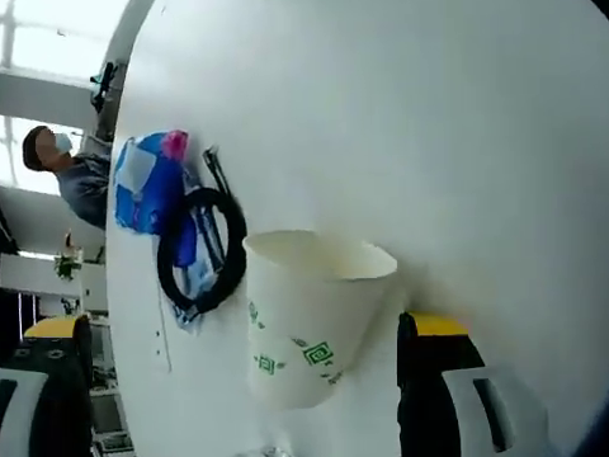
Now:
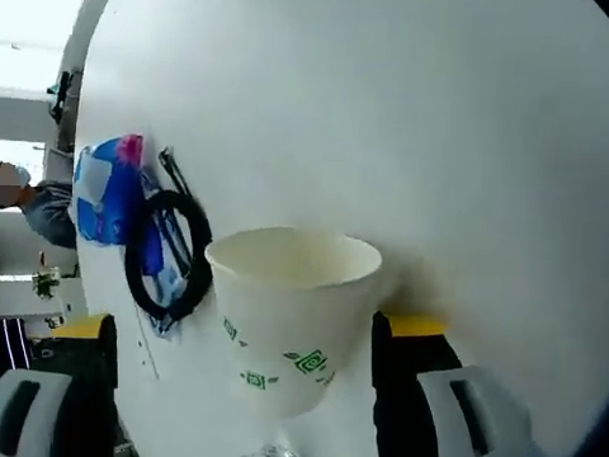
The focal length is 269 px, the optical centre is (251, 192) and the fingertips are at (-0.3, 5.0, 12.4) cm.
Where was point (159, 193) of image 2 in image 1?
[199, 190]
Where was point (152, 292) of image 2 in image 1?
[181, 284]
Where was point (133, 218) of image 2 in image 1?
[171, 211]
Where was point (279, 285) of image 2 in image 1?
[308, 275]
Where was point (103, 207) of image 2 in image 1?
[142, 196]
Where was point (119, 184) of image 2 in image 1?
[161, 177]
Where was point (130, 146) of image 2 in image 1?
[175, 142]
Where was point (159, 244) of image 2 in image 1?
[194, 238]
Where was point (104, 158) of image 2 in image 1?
[149, 150]
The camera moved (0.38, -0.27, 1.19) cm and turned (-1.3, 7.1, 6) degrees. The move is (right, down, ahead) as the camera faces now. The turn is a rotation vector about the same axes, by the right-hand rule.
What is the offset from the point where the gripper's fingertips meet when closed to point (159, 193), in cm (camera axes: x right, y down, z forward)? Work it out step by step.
In image 1: (199, 190)
Lens distortion: small
Corrected for the turn = (199, 190) rotated by (1.3, -7.1, -6) degrees = (163, 191)
Disparity in x = 163 - 159 = 4 px, too small to triangulate
Depth ≈ 26.7 cm
Right of the camera ≈ -9.5 cm
Down from the camera ≈ 0.1 cm
From the fingertips = (right, down, depth) - fingertips = (-9.5, 0.1, 26.7) - (-0.3, 5.0, 12.4) = (-9.2, -4.9, 14.3) cm
Between the fingers? no
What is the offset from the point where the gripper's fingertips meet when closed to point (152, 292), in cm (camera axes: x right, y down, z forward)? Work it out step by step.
In image 1: (181, 284)
Lens distortion: too large to triangulate
Depth ≈ 27.3 cm
Right of the camera ≈ -11.1 cm
Down from the camera ≈ 11.2 cm
From the fingertips = (right, down, depth) - fingertips = (-11.1, 11.2, 27.3) - (-0.3, 5.0, 12.4) = (-10.8, 6.2, 14.9) cm
Between the fingers? no
